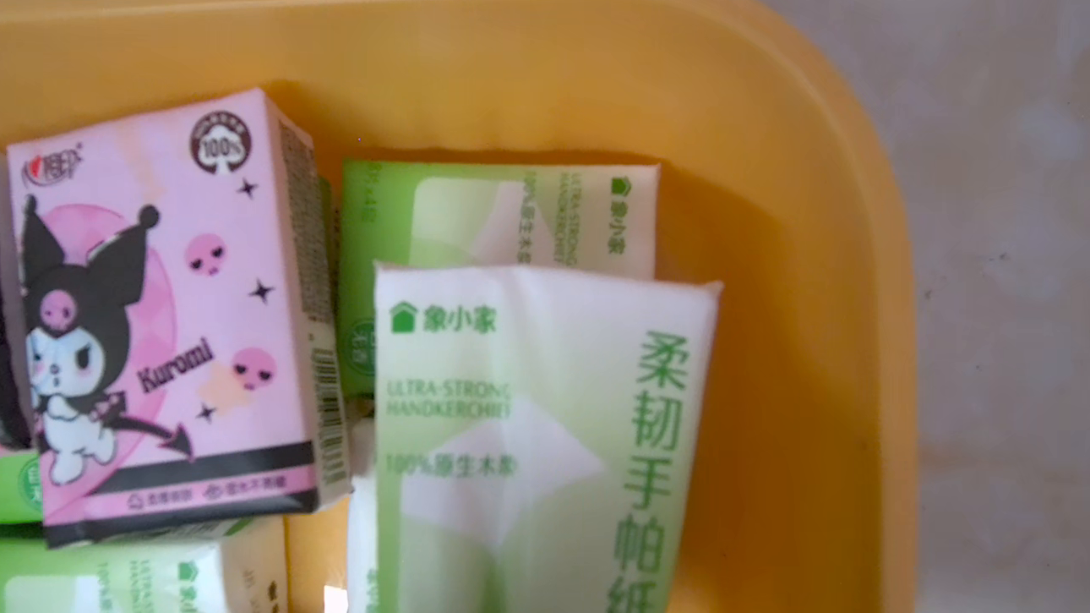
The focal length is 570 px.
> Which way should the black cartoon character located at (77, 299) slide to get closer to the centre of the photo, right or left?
Right.
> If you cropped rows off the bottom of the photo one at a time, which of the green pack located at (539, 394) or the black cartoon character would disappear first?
The green pack.
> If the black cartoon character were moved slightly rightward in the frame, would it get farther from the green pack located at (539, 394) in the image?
No.
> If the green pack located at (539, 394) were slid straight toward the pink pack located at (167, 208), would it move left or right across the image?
Left.
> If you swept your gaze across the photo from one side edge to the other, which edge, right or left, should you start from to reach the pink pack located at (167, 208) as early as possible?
Left.
